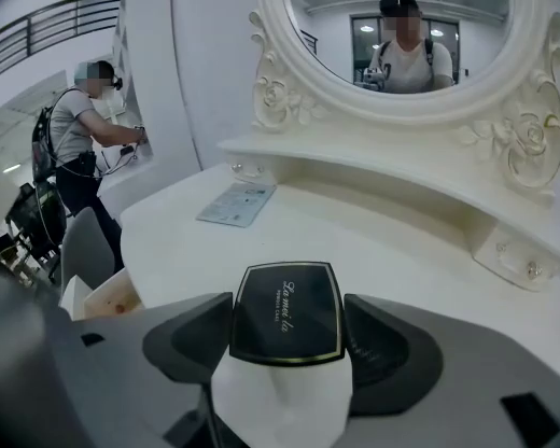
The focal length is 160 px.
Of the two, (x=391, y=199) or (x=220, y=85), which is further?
(x=220, y=85)

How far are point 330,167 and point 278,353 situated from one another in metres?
0.314

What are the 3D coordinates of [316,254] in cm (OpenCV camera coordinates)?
(4.5, 3.9, 20.1)

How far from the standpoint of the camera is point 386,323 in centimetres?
6.2

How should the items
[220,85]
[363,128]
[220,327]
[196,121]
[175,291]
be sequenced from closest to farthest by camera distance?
[220,327], [175,291], [363,128], [220,85], [196,121]

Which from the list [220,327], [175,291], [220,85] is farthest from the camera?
[220,85]

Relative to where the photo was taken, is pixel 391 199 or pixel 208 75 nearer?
pixel 391 199

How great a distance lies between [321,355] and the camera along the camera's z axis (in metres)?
0.080

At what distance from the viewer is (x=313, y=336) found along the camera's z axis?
0.089 meters

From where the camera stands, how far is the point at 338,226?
0.235 m

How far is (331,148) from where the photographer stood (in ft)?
0.837

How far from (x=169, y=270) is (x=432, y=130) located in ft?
1.466

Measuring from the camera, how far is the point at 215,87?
499mm

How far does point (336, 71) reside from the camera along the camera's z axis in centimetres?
22.8

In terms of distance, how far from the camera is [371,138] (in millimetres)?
250

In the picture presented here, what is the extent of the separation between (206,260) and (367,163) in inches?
10.03

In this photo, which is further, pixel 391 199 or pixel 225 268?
pixel 391 199

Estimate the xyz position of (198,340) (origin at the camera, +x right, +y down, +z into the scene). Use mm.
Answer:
(-43, 62, 73)

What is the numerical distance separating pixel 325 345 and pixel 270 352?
0.108 ft

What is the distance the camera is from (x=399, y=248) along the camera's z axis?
7.44 inches

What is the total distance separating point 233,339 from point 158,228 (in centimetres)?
27.1

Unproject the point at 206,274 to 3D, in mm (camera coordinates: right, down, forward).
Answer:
(-91, 62, 191)

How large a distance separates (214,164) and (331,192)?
0.719m
